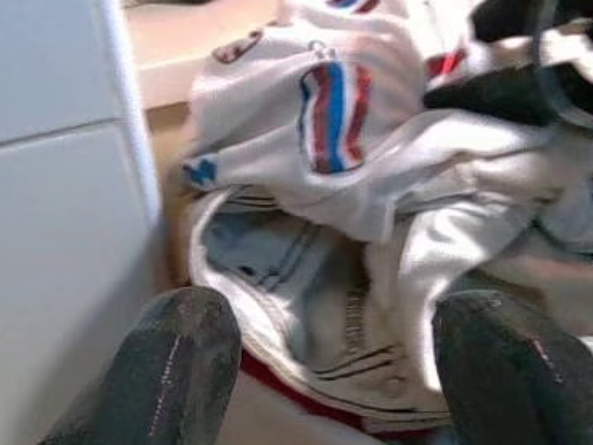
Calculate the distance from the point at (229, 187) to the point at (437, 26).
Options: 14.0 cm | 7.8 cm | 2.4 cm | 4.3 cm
14.0 cm
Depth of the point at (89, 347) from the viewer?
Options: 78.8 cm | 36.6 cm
36.6 cm
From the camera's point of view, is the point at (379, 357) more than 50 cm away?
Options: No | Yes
No
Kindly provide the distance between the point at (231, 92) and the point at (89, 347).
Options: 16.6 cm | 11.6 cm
16.6 cm
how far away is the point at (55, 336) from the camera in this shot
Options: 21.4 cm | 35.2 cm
35.2 cm
